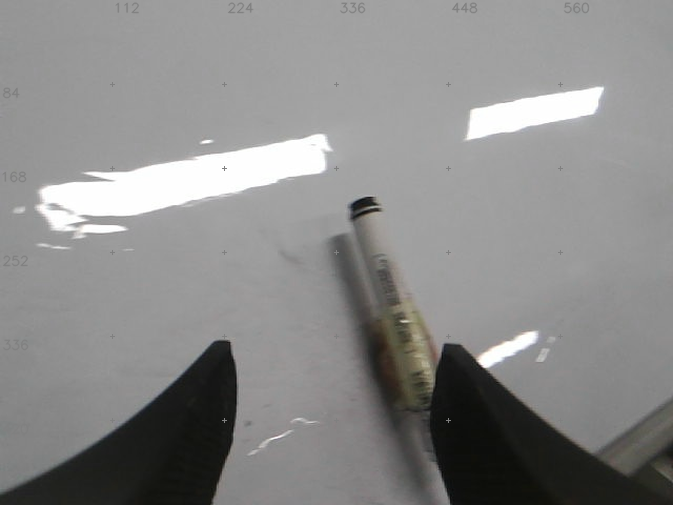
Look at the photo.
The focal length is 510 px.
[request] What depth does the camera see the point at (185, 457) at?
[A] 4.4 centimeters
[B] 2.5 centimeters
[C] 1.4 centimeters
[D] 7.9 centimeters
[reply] [D]
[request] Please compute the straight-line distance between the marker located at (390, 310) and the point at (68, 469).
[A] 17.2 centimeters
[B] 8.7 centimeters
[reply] [A]
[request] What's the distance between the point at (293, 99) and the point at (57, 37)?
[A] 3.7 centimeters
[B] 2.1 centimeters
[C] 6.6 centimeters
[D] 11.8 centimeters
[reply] [D]
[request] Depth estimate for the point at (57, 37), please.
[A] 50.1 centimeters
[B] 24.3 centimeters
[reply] [B]
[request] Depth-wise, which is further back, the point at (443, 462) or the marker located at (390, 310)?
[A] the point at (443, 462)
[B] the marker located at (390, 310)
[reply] [B]
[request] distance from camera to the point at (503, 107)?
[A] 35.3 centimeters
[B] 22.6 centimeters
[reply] [A]
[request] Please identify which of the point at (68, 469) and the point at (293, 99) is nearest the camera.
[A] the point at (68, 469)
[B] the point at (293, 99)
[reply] [A]
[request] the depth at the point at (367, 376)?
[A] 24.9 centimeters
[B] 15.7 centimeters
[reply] [A]
